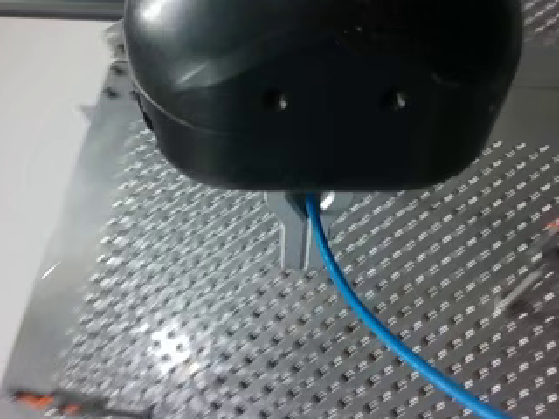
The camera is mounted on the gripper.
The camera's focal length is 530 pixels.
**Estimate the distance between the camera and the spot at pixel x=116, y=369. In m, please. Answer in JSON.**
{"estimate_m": 0.444}

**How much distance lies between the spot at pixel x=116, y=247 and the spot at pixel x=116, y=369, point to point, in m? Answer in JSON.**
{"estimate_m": 0.111}

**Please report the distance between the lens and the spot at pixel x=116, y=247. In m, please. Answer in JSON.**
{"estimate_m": 0.490}

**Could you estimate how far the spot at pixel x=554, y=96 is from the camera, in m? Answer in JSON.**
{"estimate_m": 0.509}

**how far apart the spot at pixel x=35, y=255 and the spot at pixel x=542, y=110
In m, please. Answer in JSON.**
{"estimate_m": 0.502}

